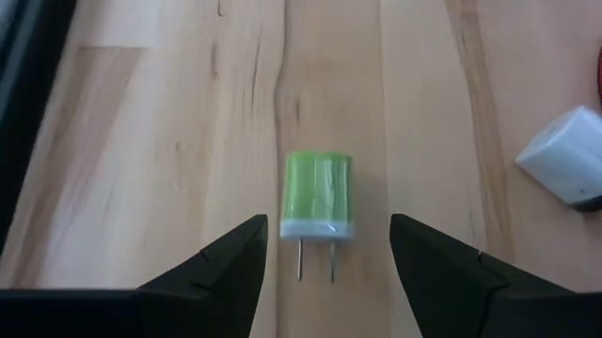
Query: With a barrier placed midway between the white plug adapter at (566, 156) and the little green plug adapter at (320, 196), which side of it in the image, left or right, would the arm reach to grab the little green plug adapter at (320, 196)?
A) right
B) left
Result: B) left
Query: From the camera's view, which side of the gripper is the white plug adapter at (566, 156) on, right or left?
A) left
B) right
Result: B) right
